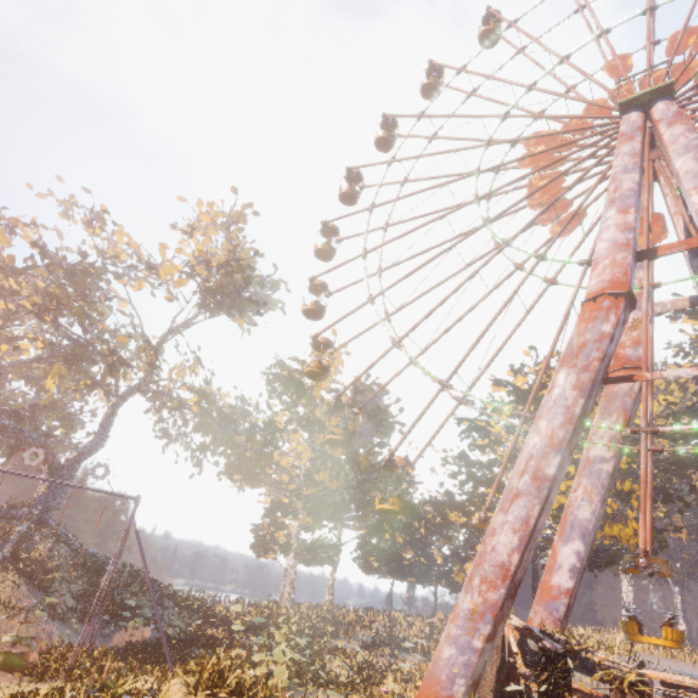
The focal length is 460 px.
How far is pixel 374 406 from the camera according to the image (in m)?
55.1

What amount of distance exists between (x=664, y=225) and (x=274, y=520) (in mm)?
48198

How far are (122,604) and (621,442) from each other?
89.9 feet

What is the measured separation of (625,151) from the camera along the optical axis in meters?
21.4

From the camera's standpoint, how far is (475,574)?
13.9m

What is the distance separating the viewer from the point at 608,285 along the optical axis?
57.0ft

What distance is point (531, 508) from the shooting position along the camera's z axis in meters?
14.2

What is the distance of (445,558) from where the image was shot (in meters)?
36.6

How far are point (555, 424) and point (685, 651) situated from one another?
176 ft

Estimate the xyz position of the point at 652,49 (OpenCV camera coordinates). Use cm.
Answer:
(1785, -1736, 2856)

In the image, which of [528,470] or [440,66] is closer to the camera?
[528,470]

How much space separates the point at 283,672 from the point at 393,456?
37.3 feet

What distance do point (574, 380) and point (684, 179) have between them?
9.88 metres

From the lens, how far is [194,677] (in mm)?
13895

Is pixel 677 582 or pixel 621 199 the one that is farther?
pixel 677 582

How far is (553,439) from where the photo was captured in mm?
15079

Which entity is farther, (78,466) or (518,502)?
(78,466)

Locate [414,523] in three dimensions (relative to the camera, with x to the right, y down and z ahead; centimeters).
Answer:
(578, 1553, 3902)

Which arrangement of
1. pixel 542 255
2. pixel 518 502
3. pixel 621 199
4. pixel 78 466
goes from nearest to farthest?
pixel 518 502, pixel 621 199, pixel 542 255, pixel 78 466

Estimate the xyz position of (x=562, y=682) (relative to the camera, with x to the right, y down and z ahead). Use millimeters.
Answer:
(6409, 10067, 12915)

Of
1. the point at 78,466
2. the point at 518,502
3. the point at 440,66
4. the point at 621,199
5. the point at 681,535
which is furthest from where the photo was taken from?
the point at 681,535

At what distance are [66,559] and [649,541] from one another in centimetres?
2999

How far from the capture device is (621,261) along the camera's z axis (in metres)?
17.9
